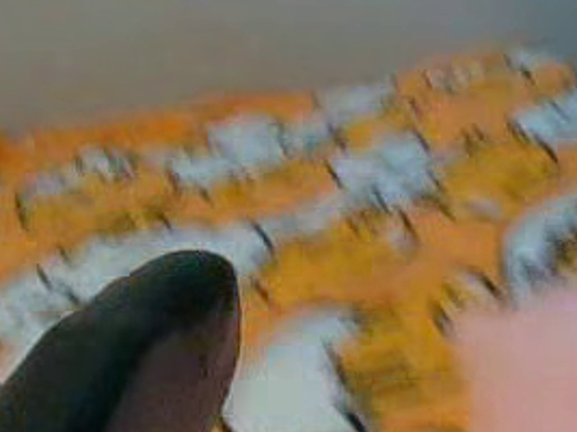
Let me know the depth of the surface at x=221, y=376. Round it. It's 10 cm away.
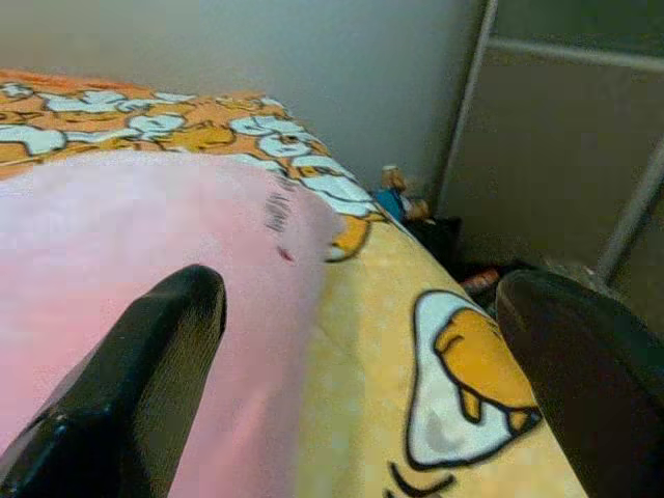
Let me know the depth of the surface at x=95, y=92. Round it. It's 98 cm away.
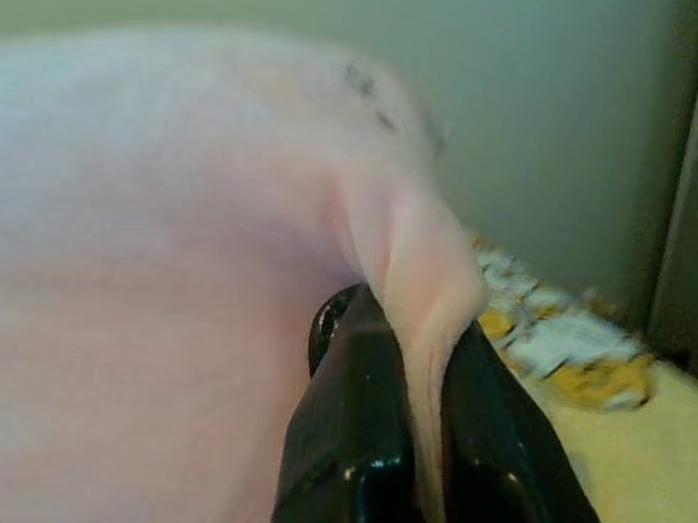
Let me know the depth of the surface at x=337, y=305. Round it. It's 8 cm away.
